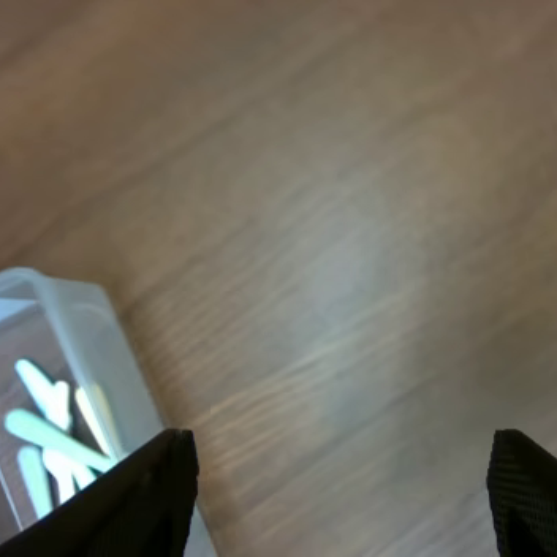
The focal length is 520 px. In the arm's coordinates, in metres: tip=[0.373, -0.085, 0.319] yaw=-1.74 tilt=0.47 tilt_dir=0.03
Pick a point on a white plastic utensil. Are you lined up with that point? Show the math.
White plastic utensil: at (29, 428)
Spot straight below the gripper: (375, 325)
Offset right in the image: about -0.298 m
Offset up in the image: about -0.093 m
Image right, in the arm's axes = (cos(yaw), sin(yaw)) = (cos(-1.74), sin(-1.74)) = (-0.168, -0.986)
Image up, in the arm's axes = (-sin(yaw), cos(yaw)) = (0.986, -0.168)
Move = offset right * image right + offset up * image up = -0.298 * (-0.168, -0.986) + (-0.093) * (0.986, -0.168) = (-0.042, 0.309) m
Goal = tip + move = (0.373, -0.085) + (-0.042, 0.309) = (0.331, 0.224) m
Distance to move = sqrt((-0.042)^2 + 0.309^2) = 0.312 m
Lined up (within 0.02 m)? 0.312 >= 0.02, so no
